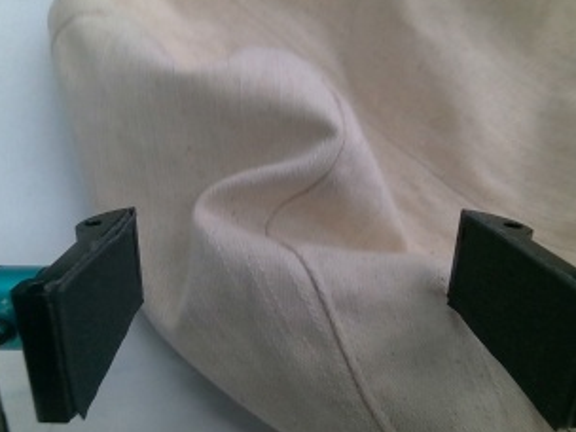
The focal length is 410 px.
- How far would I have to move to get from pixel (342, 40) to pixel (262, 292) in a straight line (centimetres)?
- Roughly 12.2 centimetres.
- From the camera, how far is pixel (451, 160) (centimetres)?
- Roughly 15.6 centimetres.
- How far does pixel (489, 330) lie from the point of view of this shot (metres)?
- Roughly 0.082 metres.
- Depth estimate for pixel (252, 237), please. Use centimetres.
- Roughly 10.4 centimetres.
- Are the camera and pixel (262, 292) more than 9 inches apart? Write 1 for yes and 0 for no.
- 0
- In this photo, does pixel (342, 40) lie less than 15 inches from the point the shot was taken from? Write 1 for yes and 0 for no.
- 1
